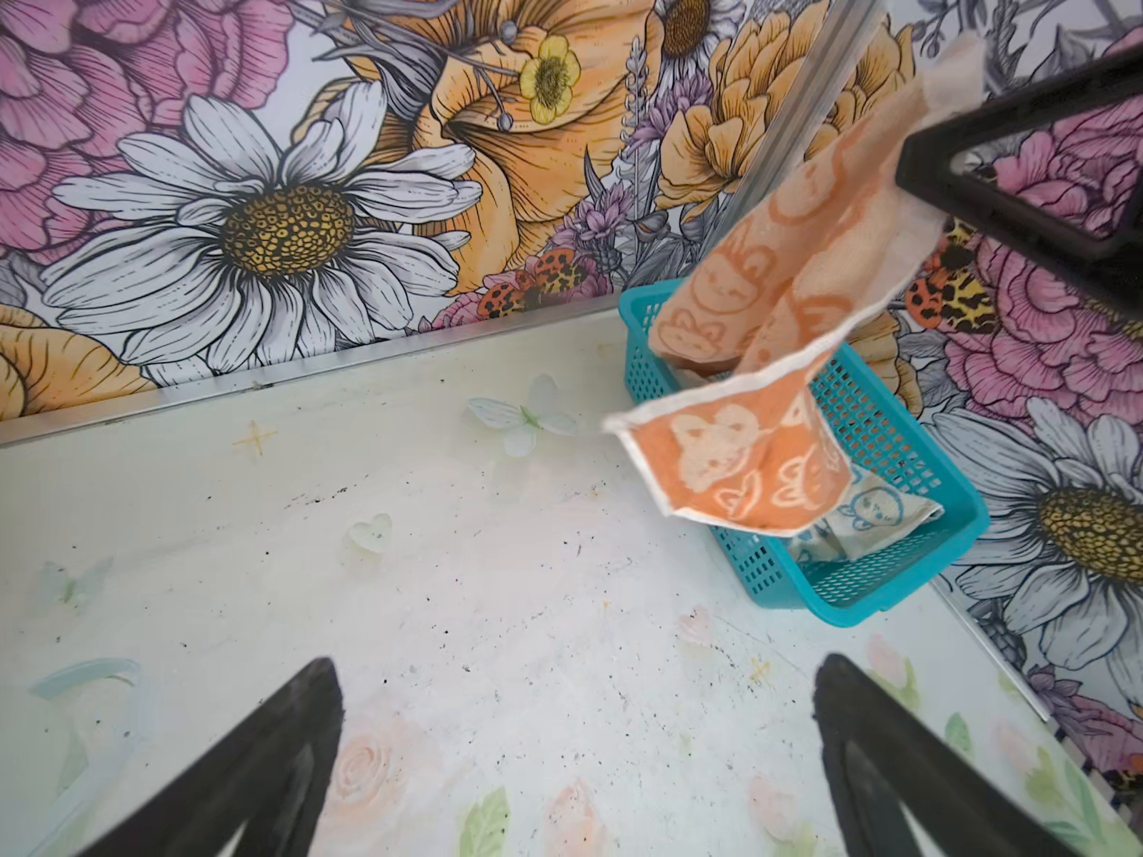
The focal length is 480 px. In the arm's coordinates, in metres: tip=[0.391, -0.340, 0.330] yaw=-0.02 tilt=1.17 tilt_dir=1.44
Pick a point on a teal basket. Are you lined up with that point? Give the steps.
Teal basket: pixel (877, 593)
Where the gripper would land if it went straight down: (460, 795)
Error right in the picture: about 0.299 m
Error up in the picture: about 0.114 m
Picture right, in the arm's axes = (cos(yaw), sin(yaw)) = (cos(-0.02), sin(-0.02)) = (1.000, -0.020)
Picture up, in the arm's axes = (-sin(yaw), cos(yaw)) = (0.020, 1.000)
Move = error right * picture right + error up * picture up = 0.299 * (1.000, -0.020) + 0.114 * (0.020, 1.000) = (0.301, 0.108) m
Target = tip + move = (0.391, -0.340) + (0.301, 0.108) = (0.692, -0.232) m
Distance to move = sqrt(0.301^2 + 0.108^2) = 0.320 m
Lined up (within 0.02 m)? 0.320 >= 0.02, so no
